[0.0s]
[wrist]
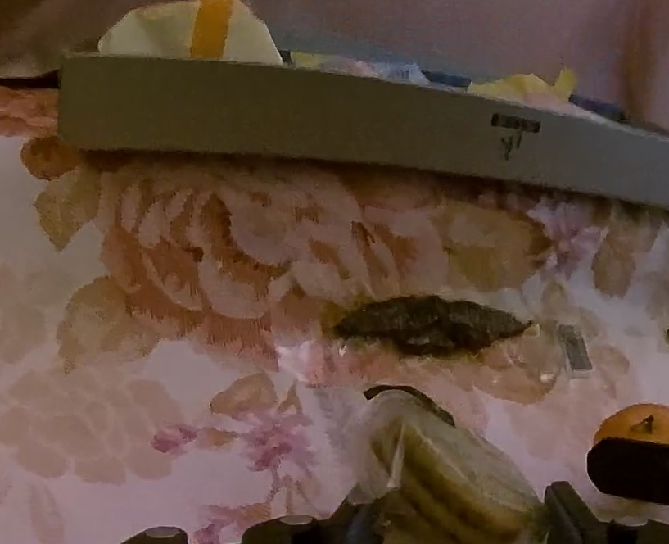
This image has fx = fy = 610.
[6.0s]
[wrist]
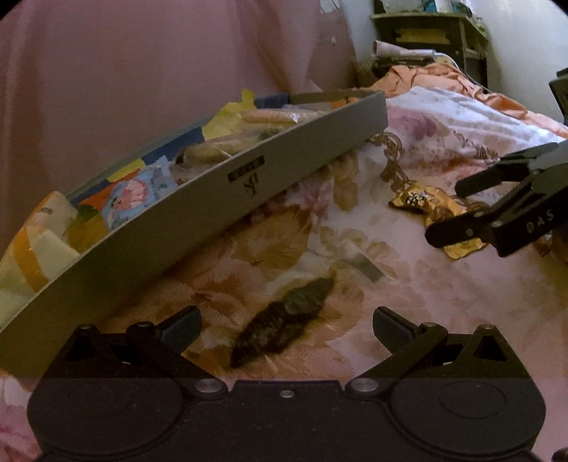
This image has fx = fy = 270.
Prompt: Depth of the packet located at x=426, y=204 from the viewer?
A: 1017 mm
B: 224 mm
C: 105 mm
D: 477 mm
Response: B

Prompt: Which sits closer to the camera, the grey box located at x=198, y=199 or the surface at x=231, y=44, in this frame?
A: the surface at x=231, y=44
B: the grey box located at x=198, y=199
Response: B

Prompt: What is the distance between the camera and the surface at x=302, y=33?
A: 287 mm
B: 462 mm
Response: B

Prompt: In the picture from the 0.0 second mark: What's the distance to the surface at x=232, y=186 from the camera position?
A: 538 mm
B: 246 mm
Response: B

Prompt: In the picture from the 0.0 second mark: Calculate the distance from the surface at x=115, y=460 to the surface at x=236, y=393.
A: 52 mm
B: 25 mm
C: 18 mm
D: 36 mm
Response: A

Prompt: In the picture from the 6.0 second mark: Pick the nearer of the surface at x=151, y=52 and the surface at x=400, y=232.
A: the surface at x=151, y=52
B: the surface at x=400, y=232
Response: B

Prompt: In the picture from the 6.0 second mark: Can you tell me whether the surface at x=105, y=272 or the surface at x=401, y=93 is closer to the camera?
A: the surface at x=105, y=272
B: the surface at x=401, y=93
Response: A

